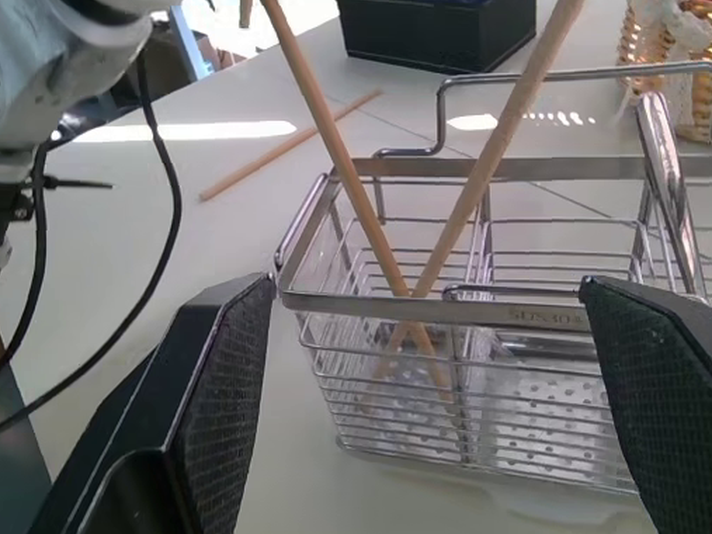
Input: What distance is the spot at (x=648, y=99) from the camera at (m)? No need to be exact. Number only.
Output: 0.21
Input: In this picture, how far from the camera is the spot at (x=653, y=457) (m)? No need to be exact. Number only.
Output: 0.08
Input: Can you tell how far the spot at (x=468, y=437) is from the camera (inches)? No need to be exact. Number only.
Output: 10
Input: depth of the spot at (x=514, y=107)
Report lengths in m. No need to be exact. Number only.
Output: 0.21
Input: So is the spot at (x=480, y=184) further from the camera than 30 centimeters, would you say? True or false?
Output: false
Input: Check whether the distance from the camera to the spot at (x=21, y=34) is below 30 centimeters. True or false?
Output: true
